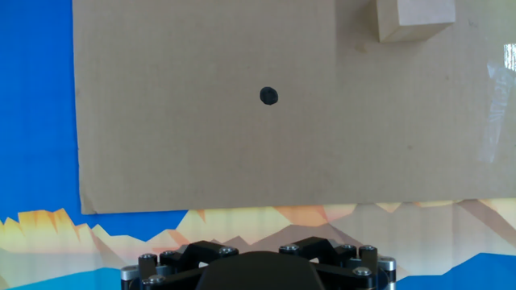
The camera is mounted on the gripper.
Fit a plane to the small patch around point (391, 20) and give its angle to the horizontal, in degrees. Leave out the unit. 89
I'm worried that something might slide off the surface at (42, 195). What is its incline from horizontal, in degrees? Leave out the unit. 0
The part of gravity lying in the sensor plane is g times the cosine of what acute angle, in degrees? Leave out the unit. 89
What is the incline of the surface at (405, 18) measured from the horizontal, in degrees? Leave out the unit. 2
